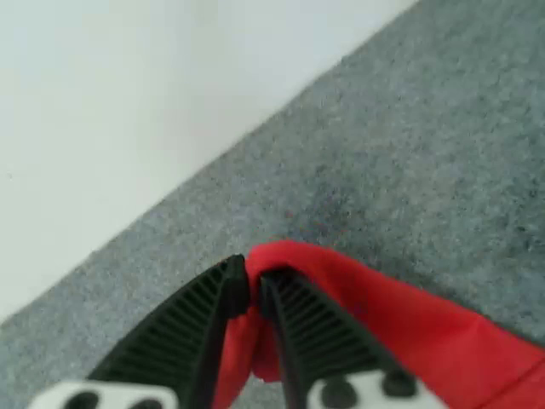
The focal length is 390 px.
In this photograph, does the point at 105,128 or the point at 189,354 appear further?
the point at 105,128

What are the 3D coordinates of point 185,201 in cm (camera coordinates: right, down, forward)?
(-6.5, -0.1, 31.8)

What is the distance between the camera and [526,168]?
0.285 meters

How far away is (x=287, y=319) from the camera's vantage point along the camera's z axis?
0.102m

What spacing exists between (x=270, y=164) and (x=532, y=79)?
21.7cm

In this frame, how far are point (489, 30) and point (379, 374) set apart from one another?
0.345 metres

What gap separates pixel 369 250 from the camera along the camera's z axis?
0.931 ft

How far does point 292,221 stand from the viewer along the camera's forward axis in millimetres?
299

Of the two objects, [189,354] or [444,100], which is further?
[444,100]

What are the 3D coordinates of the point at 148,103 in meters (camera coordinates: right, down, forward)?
(-0.102, -0.087, 0.343)

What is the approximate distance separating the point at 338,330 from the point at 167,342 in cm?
4.1

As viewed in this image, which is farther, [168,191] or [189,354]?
[168,191]

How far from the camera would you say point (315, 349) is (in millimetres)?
90

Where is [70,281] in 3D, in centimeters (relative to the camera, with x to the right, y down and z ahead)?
(-15.6, 6.4, 31.4)

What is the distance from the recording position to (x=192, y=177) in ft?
1.061

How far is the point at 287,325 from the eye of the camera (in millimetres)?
100

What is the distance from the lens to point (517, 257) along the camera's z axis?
268 mm

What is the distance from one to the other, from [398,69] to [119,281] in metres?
0.286

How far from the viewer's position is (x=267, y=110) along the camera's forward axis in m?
0.332

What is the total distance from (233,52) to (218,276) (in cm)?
27.8

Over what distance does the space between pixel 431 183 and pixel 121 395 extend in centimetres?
27.2
